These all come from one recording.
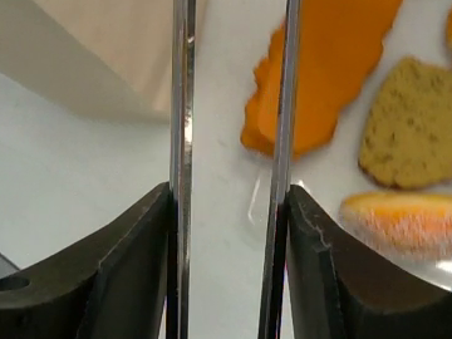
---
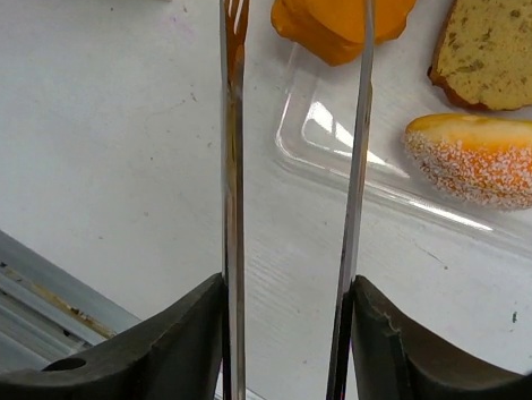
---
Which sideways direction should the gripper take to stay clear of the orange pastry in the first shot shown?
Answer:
left
